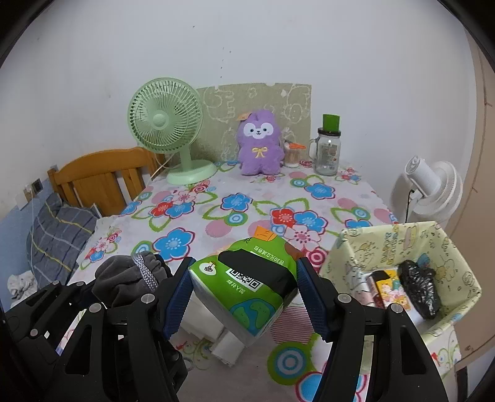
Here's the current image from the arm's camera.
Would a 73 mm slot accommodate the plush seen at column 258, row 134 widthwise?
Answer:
No
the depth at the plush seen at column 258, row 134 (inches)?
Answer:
About 21.0 in
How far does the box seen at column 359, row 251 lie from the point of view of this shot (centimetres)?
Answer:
About 20.8 cm
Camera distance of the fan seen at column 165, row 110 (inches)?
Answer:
About 15.3 in
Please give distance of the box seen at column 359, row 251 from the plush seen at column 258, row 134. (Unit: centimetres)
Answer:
About 44.3 cm
